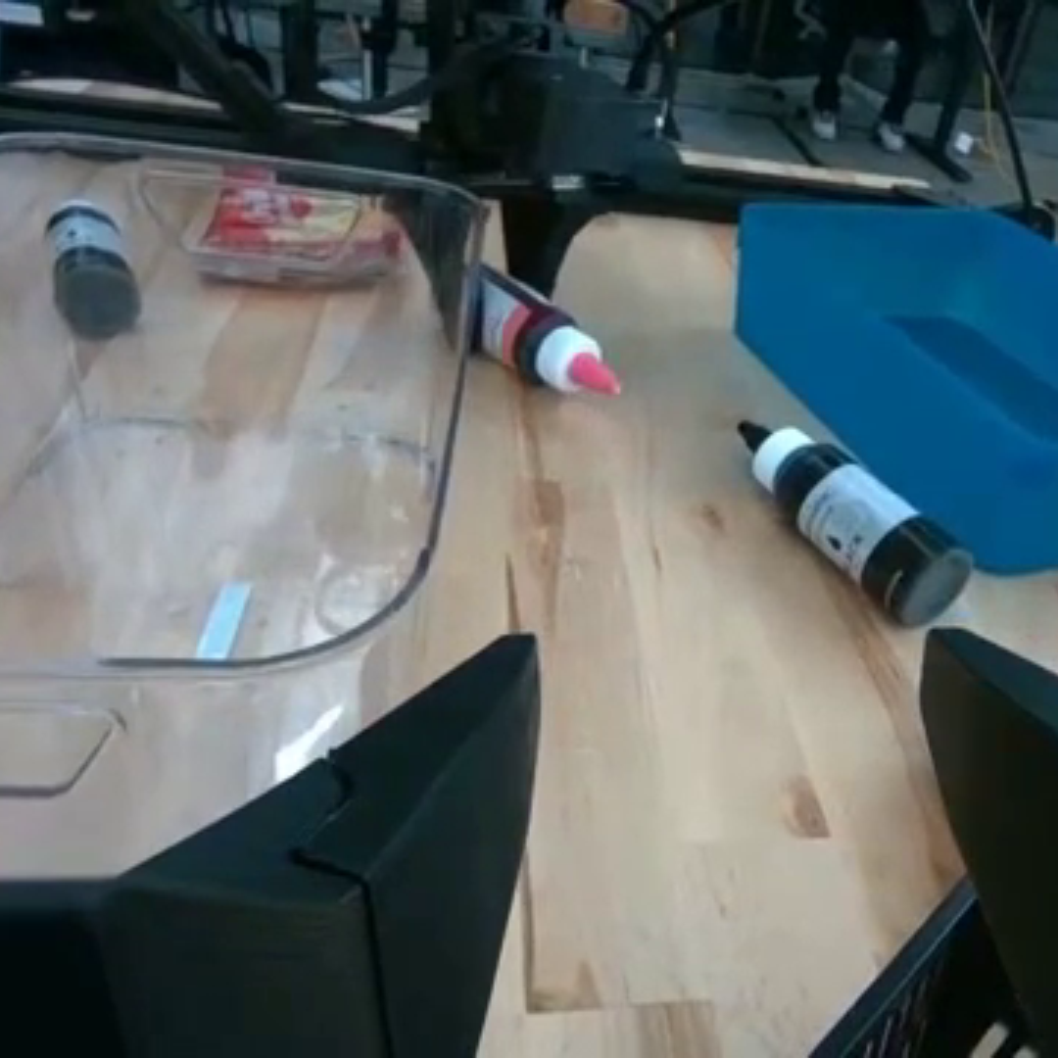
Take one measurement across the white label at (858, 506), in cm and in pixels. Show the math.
Physical span ≈ 3.3 cm
Opposite edges: (823, 550), (879, 482)
Span in the image = √((879 - 823)² + (550 - 482)²) = 88 px
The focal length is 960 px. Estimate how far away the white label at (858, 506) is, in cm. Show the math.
Depth = focal length · physical span / span in the image = 960 · 3.3 / 88 = 36.0 cm
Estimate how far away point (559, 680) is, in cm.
30.3
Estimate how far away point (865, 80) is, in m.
4.355
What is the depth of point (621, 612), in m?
0.334
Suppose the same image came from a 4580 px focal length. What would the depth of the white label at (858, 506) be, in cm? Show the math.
Depth = focal length · physical span / span in the image = 4580 · 3.3 / 88 = 171.8 cm
